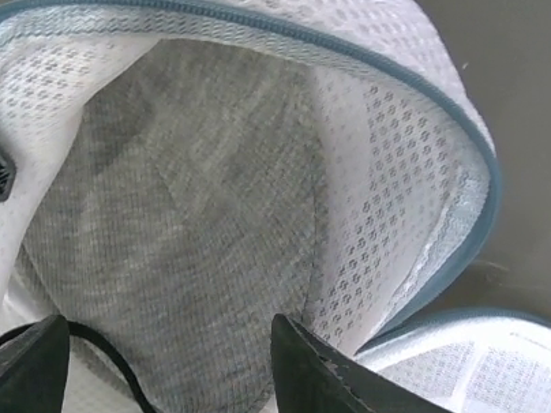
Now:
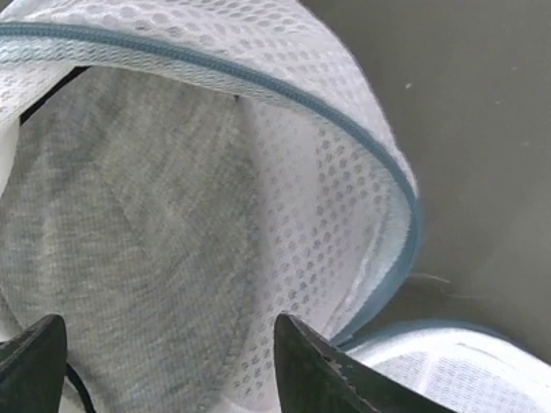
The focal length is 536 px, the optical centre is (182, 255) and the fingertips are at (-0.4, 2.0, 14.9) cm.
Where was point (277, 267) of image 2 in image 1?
[341, 251]
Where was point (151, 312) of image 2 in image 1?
[201, 294]
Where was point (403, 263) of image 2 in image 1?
[467, 248]
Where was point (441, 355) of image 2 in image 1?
[491, 344]
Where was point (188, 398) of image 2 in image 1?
[250, 384]
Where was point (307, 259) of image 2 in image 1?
[373, 243]
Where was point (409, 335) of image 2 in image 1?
[462, 324]
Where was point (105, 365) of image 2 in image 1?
[149, 348]
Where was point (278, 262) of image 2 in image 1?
[343, 245]
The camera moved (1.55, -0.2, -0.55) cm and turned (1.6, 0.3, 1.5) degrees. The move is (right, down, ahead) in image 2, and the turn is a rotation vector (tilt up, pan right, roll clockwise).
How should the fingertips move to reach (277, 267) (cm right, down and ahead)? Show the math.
In image 1: (341, 251)
Lens distortion: small
Without the rotation = (341, 251) rotated by (-1.6, -0.3, -1.5) degrees = (338, 262)
Shift in x = 338 - 277 = 61 px
Pixels from centre = 338 - 182 = 156 px
Depth = (focal length × move right - pixels from centre × move ahead) / shift = (536 × 1.55 - 156 × (-0.55)) / 61 = (830.8 - (-85.8)) / 61 = 916.6 / 61 = 15.0 cm
Right of the camera = (x - centre x) × depth / focal length = (277 - 182) × 15.0 / 536 = 2.7 cm
Down from the camera = (y - centre y) × depth / focal length = (267 - 255) × 15.0 / 536 = 0.3 cm
Offset = (right, down, depth) - fingertips = (2.7, 0.3, 15.0) - (-0.4, 2.0, 14.9) = (3.1, -1.7, 0.1) cm
Between the fingers? maybe
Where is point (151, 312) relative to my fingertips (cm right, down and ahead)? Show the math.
In image 1: (201, 294)
Lens distortion: small
Without the rotation = (201, 294) rotated by (-1.6, -0.3, -1.5) degrees = (199, 309)
Shift in x = 199 - 151 = 48 px
Pixels from centre = 199 - 182 = 17 px
Depth = (focal length × move right - pixels from centre × move ahead) / shift = (536 × 1.55 - 17 × (-0.55)) / 48 = (830.8 - (-9.35)) / 48 = 840.15 / 48 = 17.5 cm
Right of the camera = (x - centre x) × depth / focal length = (151 - 182) × 17.5 / 536 = -1.0 cm
Down from the camera = (y - centre y) × depth / focal length = (312 - 255) × 17.5 / 536 = 1.9 cm
Offset = (right, down, depth) - fingertips = (-1.0, 1.9, 17.5) - (-0.4, 2.0, 14.9) = (-0.6, -0.1, 2.6) cm
Between the fingers? no
